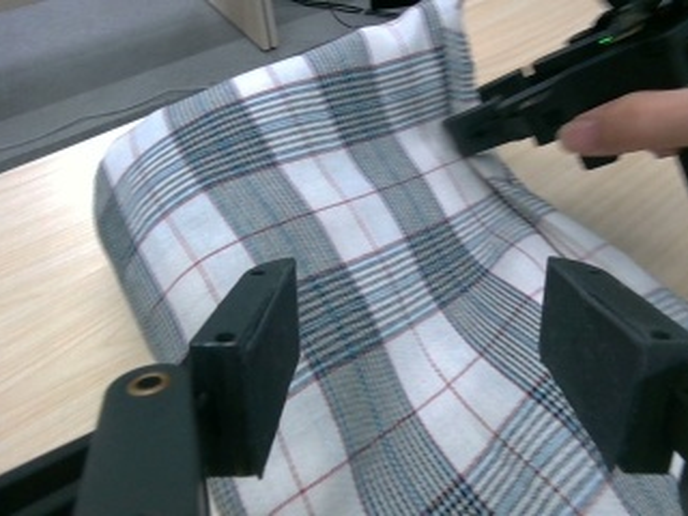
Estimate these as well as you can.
1. Distance of the surface at 224,231 relative to the fabric at 360,216? I need it in millimetres.
62
2. what depth is the fabric at 360,216 at
I need it in millimetres.
221
3. Estimate the distance that separates the surface at 646,278 and the surface at 497,203. I need it in millimetres.
85
